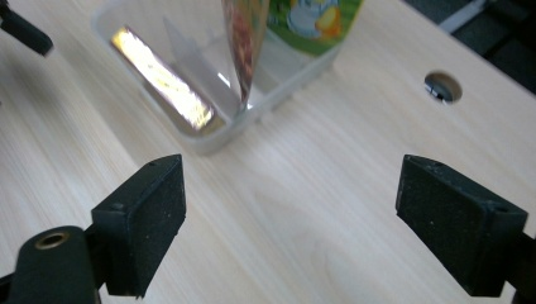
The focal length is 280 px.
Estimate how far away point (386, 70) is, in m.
0.35
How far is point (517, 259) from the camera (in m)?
0.06
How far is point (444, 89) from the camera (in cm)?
34.6
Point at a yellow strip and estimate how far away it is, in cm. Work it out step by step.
Position in the image: (161, 76)
Edge pixels: (153, 87), (170, 70)
Size in the image = sqrt((170 - 153)**2 + (87 - 70)**2) = 24 px
Real size ~ 2.1 cm
Depth = focal length * real size / size in the image = 280 * 2.1 / 24 = 24.5 cm
